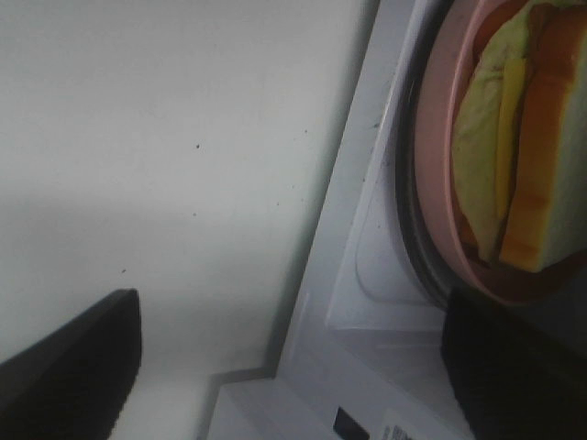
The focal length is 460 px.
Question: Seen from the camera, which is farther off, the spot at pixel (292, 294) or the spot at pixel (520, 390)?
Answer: the spot at pixel (292, 294)

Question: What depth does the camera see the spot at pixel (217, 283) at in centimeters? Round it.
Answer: 25 centimeters

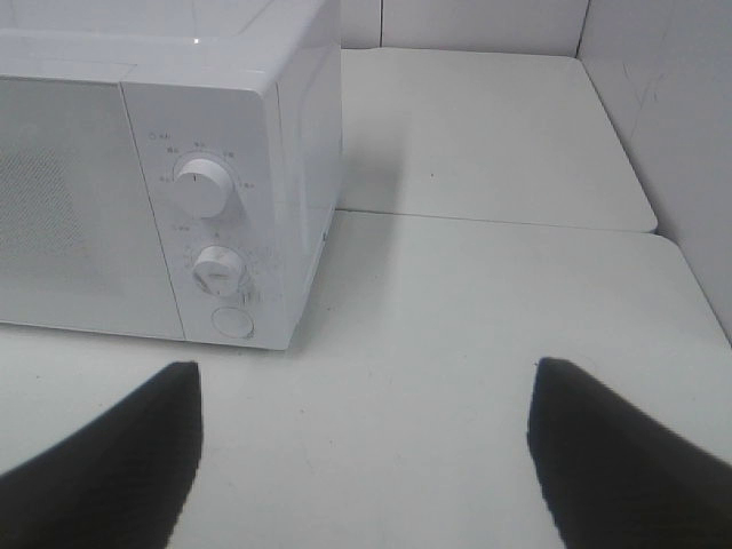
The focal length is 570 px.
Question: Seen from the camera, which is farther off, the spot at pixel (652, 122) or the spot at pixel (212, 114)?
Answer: the spot at pixel (652, 122)

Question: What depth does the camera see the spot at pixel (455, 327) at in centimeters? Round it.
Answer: 55 centimeters

